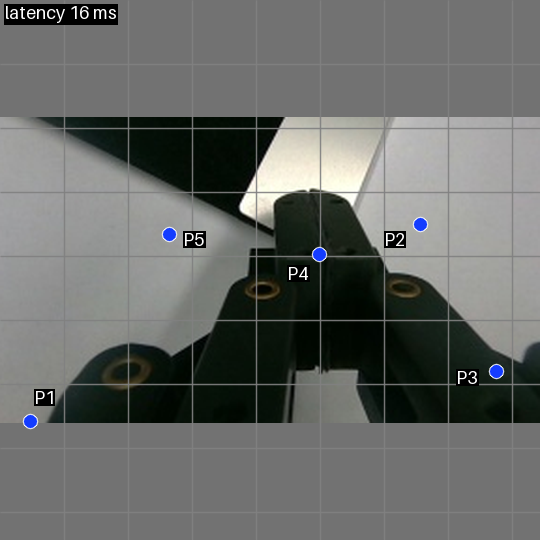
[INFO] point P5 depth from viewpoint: 10.5 centimetres
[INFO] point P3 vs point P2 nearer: point P3
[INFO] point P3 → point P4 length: 3.4 centimetres
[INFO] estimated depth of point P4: 7.5 centimetres
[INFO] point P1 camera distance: 9.1 centimetres
